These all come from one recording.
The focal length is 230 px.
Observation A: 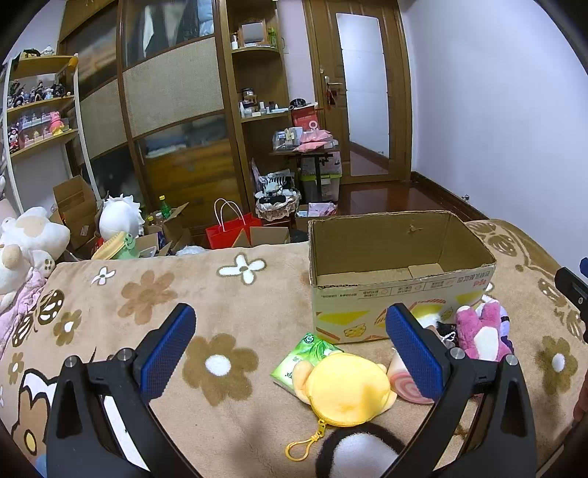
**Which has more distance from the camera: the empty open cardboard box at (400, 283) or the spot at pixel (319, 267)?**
The spot at pixel (319, 267) is the more distant one.

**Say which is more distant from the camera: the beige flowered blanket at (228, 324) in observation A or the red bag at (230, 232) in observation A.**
The red bag, it's more distant.

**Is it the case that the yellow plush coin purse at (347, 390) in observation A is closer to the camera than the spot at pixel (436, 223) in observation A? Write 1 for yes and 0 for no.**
1

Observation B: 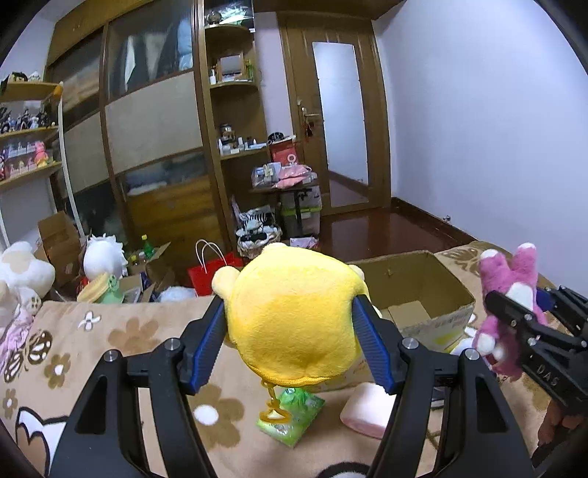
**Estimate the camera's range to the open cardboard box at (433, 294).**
It's 0.315 meters away.

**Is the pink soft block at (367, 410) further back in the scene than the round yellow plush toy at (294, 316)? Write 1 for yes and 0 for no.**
1

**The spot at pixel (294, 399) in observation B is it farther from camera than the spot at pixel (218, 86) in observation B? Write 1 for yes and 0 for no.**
0

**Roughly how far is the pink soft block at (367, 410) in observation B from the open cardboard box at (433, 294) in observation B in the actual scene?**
Looks like 0.224 meters.

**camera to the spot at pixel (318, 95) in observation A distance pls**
I'd estimate 1.538 meters.

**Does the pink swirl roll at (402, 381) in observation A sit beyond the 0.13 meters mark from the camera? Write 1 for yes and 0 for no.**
1

